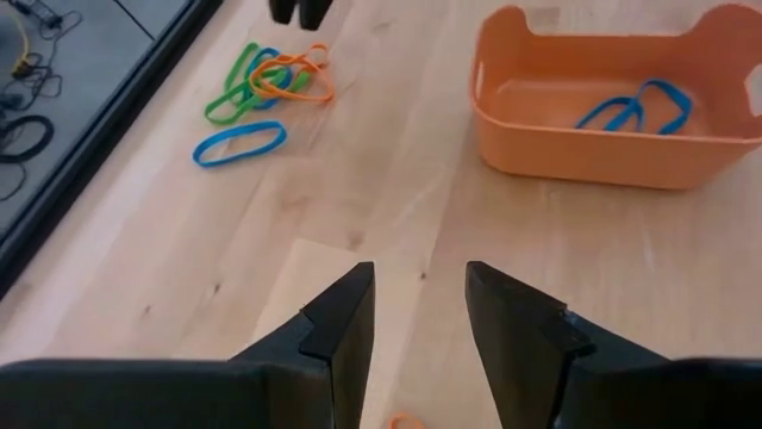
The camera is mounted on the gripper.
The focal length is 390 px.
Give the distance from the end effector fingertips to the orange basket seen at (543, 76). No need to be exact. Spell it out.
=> Twenty-three centimetres
